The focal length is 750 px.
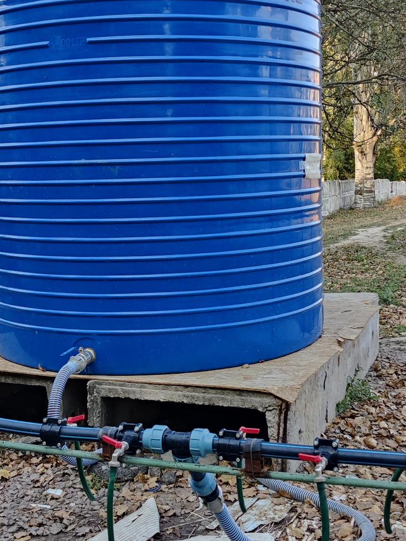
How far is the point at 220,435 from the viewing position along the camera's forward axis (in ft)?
8.04

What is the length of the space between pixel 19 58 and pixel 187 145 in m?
1.02

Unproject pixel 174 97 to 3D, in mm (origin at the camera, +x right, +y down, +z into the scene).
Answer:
(-138, -845, 3678)

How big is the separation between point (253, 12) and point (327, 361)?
6.26 ft

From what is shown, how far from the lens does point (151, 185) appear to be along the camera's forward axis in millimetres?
3699

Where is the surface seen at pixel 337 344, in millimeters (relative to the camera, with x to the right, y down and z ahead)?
(818, 454, 4535)

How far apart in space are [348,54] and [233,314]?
917 centimetres

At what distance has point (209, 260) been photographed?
3.82m

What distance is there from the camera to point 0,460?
4.20 m

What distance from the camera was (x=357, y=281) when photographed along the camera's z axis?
10.3 metres

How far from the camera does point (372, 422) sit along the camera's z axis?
14.8 ft

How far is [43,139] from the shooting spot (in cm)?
384

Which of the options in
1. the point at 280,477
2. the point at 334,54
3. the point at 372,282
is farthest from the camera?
the point at 334,54

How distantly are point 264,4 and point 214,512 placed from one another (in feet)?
8.54

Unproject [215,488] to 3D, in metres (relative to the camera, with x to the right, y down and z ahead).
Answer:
(0.04, 0.74, 2.53)

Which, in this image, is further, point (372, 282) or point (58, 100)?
point (372, 282)

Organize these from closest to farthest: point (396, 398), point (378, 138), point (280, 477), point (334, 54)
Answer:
1. point (280, 477)
2. point (396, 398)
3. point (334, 54)
4. point (378, 138)

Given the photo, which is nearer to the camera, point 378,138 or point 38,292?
point 38,292

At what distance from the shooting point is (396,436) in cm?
431

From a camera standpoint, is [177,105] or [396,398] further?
[396,398]

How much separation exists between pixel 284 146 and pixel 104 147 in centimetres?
100

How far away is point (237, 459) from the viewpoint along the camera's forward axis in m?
2.42

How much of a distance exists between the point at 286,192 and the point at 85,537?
206cm
